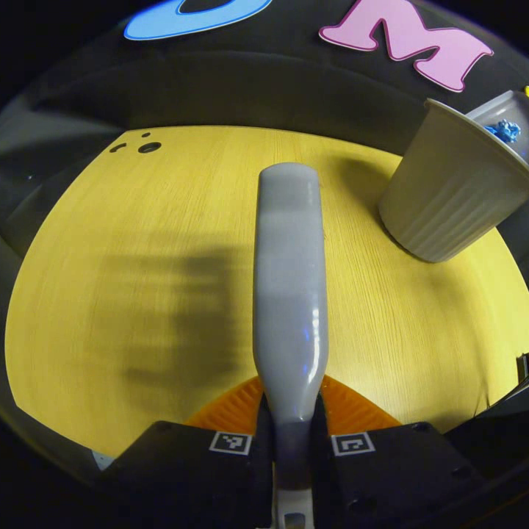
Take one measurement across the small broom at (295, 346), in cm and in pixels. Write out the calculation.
Actual size ≈ 3.4 cm
Edges: (253, 346), (327, 346)
Size in pixels = 327 - 253 = 74 px
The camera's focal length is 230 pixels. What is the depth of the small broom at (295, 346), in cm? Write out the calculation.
Distance from the camera = focal length × actual size / size in pixels = 230 × 3.4 / 74 = 10.6 cm
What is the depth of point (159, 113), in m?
0.381
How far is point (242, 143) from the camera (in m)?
0.420
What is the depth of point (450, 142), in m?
0.184
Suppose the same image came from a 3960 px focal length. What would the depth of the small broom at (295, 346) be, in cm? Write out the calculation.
Distance from the camera = focal length × actual size / size in pixels = 3960 × 3.4 / 74 = 181.9 cm
